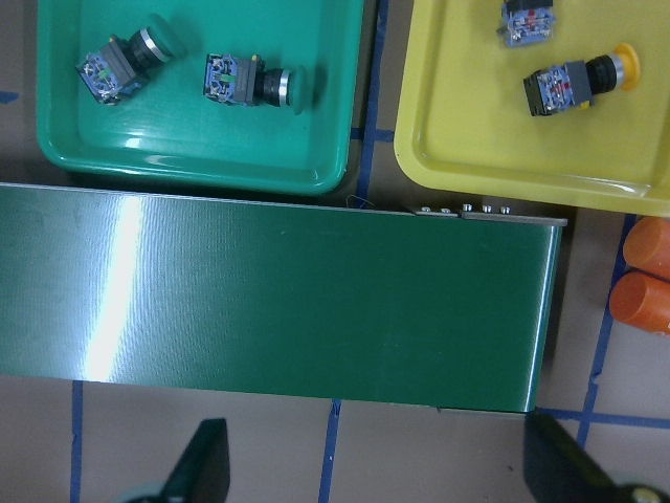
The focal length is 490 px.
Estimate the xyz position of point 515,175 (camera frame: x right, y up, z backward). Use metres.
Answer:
(0.148, 0.063, -0.404)

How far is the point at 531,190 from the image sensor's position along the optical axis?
1.293 feet

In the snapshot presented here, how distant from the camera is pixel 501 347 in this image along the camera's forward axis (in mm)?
376

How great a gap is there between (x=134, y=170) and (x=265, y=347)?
0.586 ft

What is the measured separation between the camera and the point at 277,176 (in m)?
0.406

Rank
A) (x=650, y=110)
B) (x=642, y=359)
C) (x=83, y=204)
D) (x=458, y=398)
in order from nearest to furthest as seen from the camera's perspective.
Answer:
(x=83, y=204) → (x=458, y=398) → (x=650, y=110) → (x=642, y=359)

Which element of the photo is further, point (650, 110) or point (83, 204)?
point (650, 110)

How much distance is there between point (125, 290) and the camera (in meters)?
0.370

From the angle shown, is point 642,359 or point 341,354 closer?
point 341,354

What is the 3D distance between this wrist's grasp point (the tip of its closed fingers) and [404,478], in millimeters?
356

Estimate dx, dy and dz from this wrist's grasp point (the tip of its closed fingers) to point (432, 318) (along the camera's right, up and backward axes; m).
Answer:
(0.061, 0.007, -0.212)

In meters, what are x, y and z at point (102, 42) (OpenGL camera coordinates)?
(-0.194, 0.173, -0.400)

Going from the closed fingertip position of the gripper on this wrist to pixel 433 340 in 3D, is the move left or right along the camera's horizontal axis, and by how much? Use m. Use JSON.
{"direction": "right", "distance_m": 0.063}

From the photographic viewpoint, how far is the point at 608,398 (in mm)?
458

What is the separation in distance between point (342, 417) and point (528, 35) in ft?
1.189

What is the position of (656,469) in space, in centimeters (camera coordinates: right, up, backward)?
(31.2, -21.3, -47.1)

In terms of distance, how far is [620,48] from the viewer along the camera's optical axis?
0.379m

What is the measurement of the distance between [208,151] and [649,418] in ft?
1.566

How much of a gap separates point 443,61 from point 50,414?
0.481 metres

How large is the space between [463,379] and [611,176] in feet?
0.715

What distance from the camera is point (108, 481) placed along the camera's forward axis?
1.560ft

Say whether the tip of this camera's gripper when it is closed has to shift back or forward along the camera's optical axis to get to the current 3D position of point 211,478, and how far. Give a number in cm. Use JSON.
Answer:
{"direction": "back", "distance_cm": 3.3}

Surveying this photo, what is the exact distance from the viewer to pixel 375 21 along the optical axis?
398 mm

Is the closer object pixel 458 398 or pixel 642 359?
pixel 458 398

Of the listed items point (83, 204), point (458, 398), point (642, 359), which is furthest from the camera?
point (642, 359)

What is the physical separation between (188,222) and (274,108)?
124mm

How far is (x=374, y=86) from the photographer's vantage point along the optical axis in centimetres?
40.8
